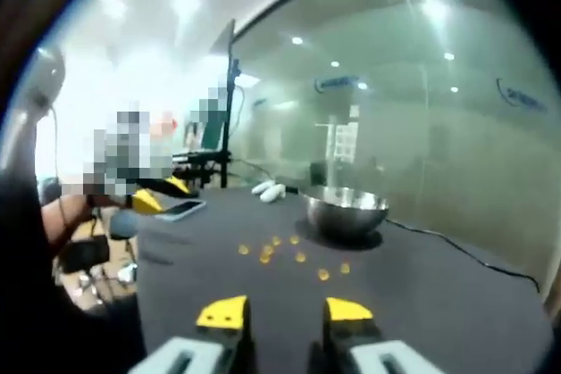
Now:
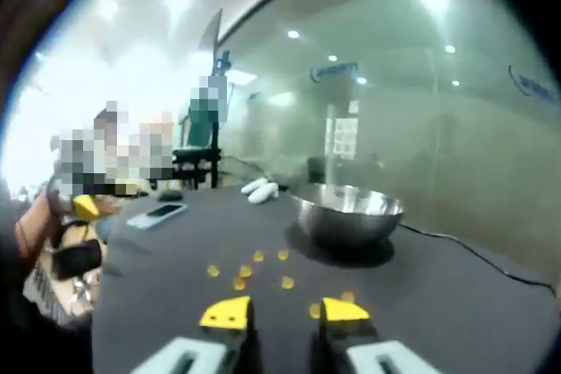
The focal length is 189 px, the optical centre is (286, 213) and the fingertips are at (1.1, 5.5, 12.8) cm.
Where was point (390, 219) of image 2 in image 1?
[380, 213]
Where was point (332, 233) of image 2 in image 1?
[333, 223]
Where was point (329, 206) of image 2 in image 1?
[331, 203]
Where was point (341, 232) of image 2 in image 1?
[340, 222]
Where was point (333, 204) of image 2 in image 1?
[334, 202]
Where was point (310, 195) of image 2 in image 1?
[315, 195]
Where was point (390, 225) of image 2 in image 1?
[379, 218]
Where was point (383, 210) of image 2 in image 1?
[375, 207]
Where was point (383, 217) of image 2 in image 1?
[374, 211]
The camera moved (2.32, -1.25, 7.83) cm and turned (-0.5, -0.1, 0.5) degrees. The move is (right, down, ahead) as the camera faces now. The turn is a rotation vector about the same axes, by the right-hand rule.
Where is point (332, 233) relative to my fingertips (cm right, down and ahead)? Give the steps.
Same point in image 1: (333, 223)
Lens distortion: small
With the camera's turn undone = (333, 223) rotated by (0.5, 0.1, -0.5) degrees = (333, 221)
Parallax in y = 221 − 233 = -12 px
Pixels from centre = 221 − 213 = 8 px
Depth = (focal length × move down − pixels from centre × move ahead) / parallax = (189 × (-1.25) − 8 × 7.83) / (-12) = (-236.25 − 62.64) / (-12) = -298.89 / (-12) = 24.9 cm
Right of the camera ≈ 6.3 cm
Down from the camera ≈ 2.7 cm
Offset = (right, down, depth) − fingertips = (6.3, 2.7, 24.9) − (1.1, 5.5, 12.8) = (5.2, -2.8, 12.1) cm
Between the fingers? no
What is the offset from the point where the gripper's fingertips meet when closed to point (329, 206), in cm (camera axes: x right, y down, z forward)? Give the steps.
Same point in image 1: (331, 203)
Lens distortion: small
With the camera's turn undone = (331, 203) rotated by (0.5, 0.1, -0.5) degrees = (331, 201)
Parallax in y = 201 − 206 = -5 px, too small to triangulate
Depth ≈ 36.9 cm
Right of the camera ≈ 8.6 cm
Down from the camera ≈ -1.3 cm
Offset = (right, down, depth) − fingertips = (8.6, -1.3, 36.9) − (1.1, 5.5, 12.8) = (7.5, -6.8, 24.1) cm
Between the fingers? no
